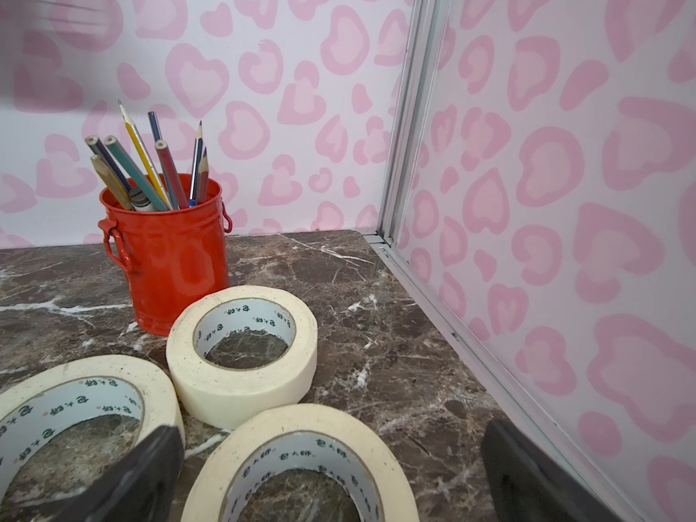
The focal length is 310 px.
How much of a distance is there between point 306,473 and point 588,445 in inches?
10.45

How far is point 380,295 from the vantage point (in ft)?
1.209

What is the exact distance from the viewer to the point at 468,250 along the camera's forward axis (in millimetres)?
420

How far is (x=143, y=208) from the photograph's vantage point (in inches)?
8.45

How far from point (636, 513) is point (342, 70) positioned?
1.732ft

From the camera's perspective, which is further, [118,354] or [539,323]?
[539,323]

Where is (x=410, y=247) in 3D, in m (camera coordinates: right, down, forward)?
(0.105, -0.020, 0.538)

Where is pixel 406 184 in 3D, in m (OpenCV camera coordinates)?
(0.095, -0.117, 0.522)

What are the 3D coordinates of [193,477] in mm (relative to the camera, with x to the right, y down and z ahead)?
(-97, 126, 184)

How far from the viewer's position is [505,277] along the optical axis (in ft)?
1.217

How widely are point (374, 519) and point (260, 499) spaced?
0.228 ft

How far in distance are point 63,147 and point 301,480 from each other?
0.448 metres

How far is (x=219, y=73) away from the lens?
387mm

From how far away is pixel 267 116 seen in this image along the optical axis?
1.406 feet

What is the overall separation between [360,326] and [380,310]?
0.112ft

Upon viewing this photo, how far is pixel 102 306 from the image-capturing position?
292 mm

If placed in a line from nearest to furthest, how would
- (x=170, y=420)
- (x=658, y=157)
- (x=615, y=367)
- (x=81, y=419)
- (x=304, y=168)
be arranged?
(x=170, y=420), (x=81, y=419), (x=658, y=157), (x=615, y=367), (x=304, y=168)

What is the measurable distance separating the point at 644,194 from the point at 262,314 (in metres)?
0.319

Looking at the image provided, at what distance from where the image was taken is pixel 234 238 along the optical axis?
17.29 inches

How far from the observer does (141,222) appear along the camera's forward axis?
21.6cm

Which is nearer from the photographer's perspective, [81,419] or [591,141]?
[81,419]

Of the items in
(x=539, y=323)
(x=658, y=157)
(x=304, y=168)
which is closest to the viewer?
(x=658, y=157)
